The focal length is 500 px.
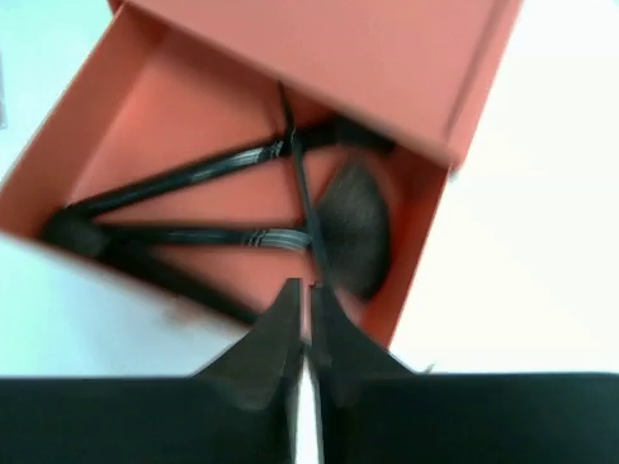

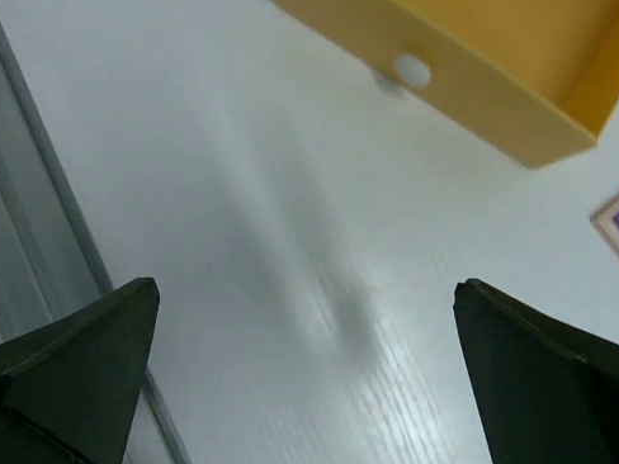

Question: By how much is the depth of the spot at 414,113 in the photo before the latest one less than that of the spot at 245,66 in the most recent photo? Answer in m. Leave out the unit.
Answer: 0.051

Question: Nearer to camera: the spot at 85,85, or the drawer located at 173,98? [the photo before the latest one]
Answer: spot at 85,85

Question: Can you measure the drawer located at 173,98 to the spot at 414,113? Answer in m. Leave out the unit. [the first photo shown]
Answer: 0.145

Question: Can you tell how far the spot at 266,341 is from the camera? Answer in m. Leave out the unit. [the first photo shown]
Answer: 0.096

